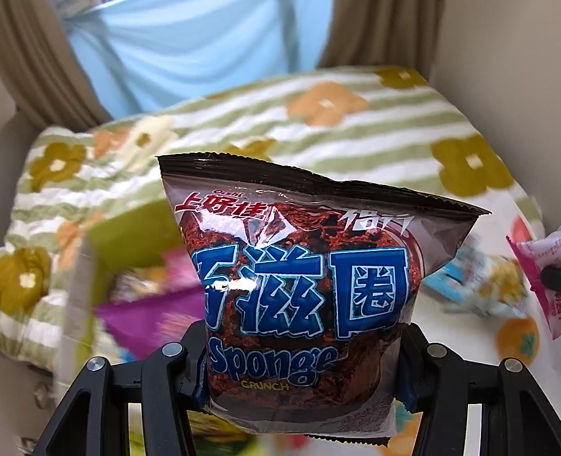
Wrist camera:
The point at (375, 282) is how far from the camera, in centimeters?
Roughly 6 cm.
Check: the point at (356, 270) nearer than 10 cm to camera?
Yes.
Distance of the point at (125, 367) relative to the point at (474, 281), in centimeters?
Roughly 34 cm.
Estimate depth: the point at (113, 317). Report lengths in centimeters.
Roughly 20 cm.
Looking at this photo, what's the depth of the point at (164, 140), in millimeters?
Roughly 916 mm.
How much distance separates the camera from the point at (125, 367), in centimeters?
Roughly 7 cm.
